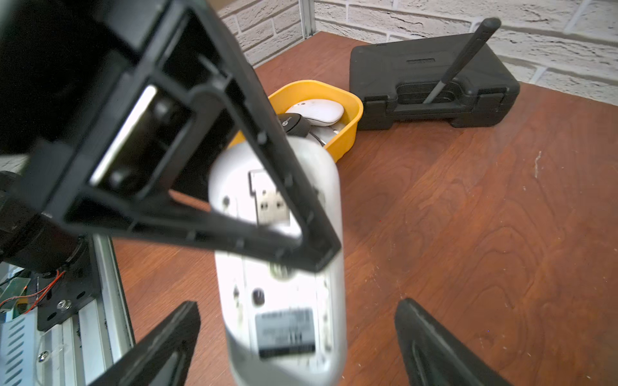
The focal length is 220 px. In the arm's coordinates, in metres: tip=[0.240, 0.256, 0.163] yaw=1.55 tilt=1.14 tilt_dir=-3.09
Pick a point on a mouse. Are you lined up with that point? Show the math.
Mouse: at (284, 300)
Where the gripper would land, going straight down: (300, 313)
Gap right in the picture ≈ -0.004 m
Gap up in the picture ≈ 0.001 m
Picture right, in the arm's axes = (cos(yaw), sin(yaw)) = (cos(1.55), sin(1.55)) = (0.021, 1.000)
Picture up, in the arm's axes = (-sin(yaw), cos(yaw)) = (-1.000, 0.021)
Move = gap right · picture right + gap up · picture up = -0.004 · (0.021, 1.000) + 0.001 · (-1.000, 0.021) = (-0.001, -0.004) m
New position = tip + move = (0.240, 0.256) + (-0.001, -0.004) = (0.239, 0.252) m
Distance to move = √((-0.001)² + (-0.004)²) = 0.004 m
Lined up (within 0.02 m)? 0.004 < 0.02, so yes
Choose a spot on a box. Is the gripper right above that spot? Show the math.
Box: at (348, 133)
Where the gripper would land, going straight down: (300, 313)
Gap right in the picture ≈ 0.055 m
Gap up in the picture ≈ 0.238 m
Picture right, in the arm's axes = (cos(yaw), sin(yaw)) = (cos(1.55), sin(1.55)) = (0.021, 1.000)
Picture up, in the arm's axes = (-sin(yaw), cos(yaw)) = (-1.000, 0.021)
Move = gap right · picture right + gap up · picture up = 0.055 · (0.021, 1.000) + 0.238 · (-1.000, 0.021) = (-0.237, 0.060) m
New position = tip + move = (0.240, 0.256) + (-0.237, 0.060) = (0.003, 0.316) m
Distance to move = √((-0.237)² + 0.060²) = 0.244 m
Lined up (within 0.02 m)? 0.244 ≥ 0.02, so no
